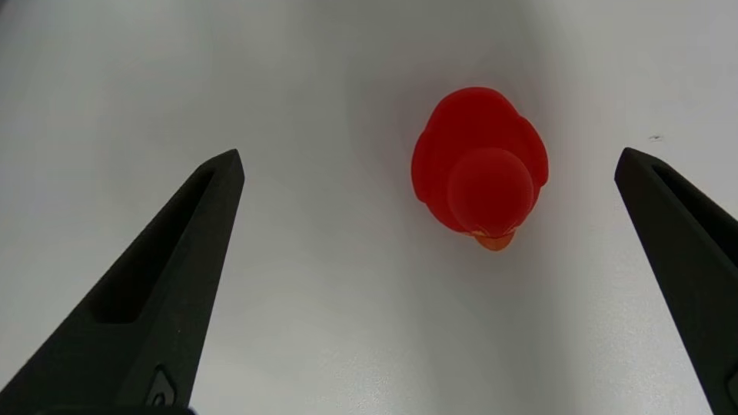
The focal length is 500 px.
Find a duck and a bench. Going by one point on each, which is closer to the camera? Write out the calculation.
Duck: at (479, 164), depth ~ 15.5 cm
Bench: at (330, 335), depth ~ 19.0 cm
Depths: 15.5 < 19.0
Closer: duck
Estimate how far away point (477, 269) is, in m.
0.189
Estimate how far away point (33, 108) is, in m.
0.197
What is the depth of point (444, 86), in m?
0.191
